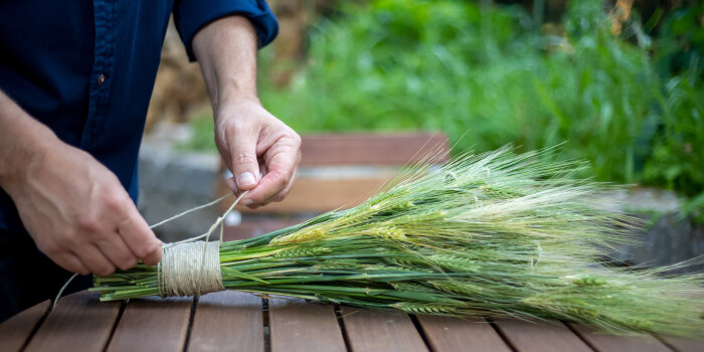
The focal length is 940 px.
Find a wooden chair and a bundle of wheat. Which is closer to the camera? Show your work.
Wooden chair: pixel (338, 176), depth ≈ 198.1 cm
Bundle of wheat: pixel (449, 253), depth ≈ 103.3 cm
Depths: 103.3 < 198.1
Closer: bundle of wheat
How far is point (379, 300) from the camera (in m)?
1.06
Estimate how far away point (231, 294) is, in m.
1.10
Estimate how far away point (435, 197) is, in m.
1.06
